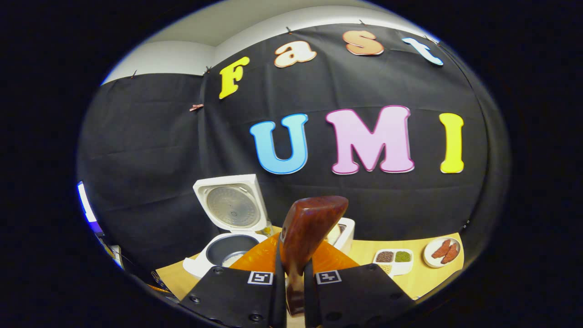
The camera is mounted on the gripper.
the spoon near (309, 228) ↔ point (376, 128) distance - 577mm
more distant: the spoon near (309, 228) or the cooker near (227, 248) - the cooker
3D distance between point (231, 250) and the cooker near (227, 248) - 19mm
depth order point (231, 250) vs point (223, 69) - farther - point (223, 69)
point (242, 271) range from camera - 61mm
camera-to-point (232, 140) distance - 806mm
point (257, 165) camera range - 756mm
